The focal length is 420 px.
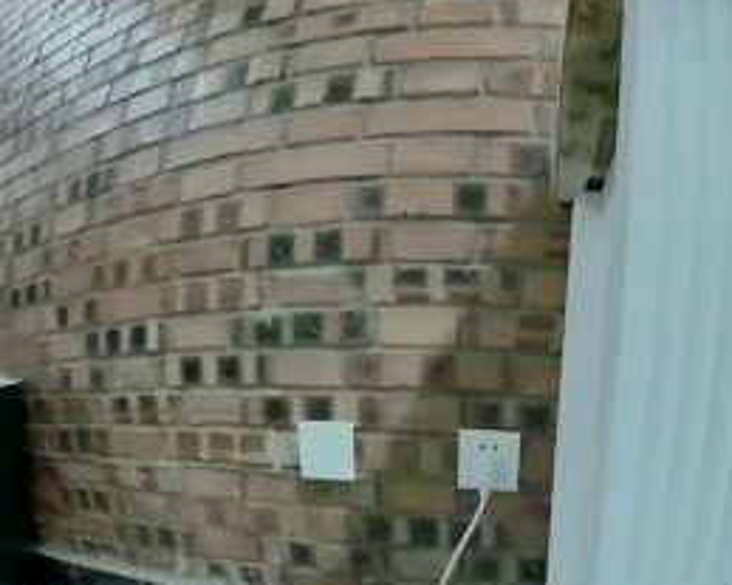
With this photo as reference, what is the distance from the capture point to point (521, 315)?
21.03 inches

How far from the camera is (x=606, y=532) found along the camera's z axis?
93 mm

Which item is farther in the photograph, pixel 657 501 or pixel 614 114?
pixel 614 114

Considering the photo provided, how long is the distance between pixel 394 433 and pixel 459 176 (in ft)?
1.169

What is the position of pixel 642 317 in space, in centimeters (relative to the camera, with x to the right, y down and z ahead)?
(7.0, 0.2, 9.8)

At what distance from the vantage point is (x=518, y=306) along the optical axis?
1.762 ft

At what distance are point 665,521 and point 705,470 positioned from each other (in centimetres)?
2.0

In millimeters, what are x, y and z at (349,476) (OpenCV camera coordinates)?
(-37, 255, 599)

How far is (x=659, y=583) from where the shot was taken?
83 mm

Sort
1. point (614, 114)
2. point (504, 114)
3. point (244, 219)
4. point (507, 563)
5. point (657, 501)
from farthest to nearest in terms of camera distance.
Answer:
point (244, 219) → point (504, 114) → point (507, 563) → point (614, 114) → point (657, 501)

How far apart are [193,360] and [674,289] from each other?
2.403ft

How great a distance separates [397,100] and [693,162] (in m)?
0.590

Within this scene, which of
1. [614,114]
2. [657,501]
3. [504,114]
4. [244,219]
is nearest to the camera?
[657,501]

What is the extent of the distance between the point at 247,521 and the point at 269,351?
0.906 ft

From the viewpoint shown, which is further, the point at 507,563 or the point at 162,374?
the point at 162,374

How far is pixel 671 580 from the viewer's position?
0.082 meters

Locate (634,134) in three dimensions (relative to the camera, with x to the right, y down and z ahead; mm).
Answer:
(67, -49, 106)

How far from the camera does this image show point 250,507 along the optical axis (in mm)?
665

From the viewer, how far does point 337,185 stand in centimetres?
65.6

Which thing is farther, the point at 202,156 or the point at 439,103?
the point at 202,156

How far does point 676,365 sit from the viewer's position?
0.092 meters

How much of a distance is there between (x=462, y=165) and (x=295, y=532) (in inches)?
23.09

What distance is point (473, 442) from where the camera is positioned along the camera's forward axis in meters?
0.534
